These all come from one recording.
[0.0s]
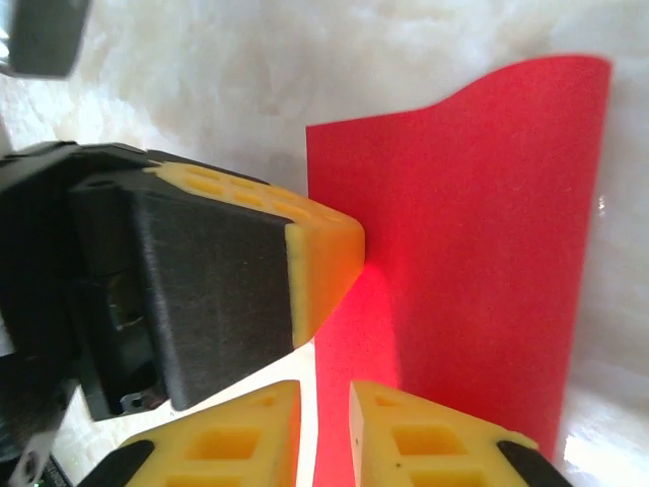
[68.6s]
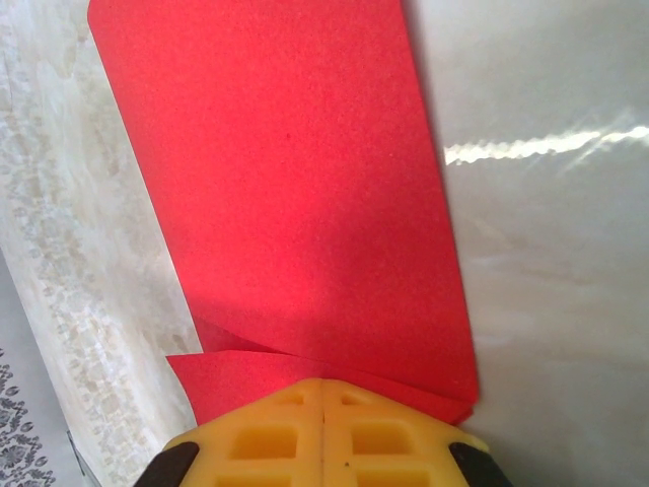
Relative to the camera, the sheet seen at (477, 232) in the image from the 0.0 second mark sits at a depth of 11 cm.
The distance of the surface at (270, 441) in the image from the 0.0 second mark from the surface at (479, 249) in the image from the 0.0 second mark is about 7 cm.
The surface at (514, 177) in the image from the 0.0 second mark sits 10 cm from the camera.
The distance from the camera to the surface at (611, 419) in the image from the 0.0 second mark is 9 cm.
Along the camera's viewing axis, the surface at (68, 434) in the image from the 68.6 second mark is 57 cm out.
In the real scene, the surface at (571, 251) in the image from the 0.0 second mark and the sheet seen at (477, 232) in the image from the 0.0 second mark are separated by 2 cm, point to point.
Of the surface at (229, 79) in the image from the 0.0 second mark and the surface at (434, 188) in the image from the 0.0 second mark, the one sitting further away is the surface at (229, 79) in the image from the 0.0 second mark.
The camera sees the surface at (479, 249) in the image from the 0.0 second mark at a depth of 11 cm.
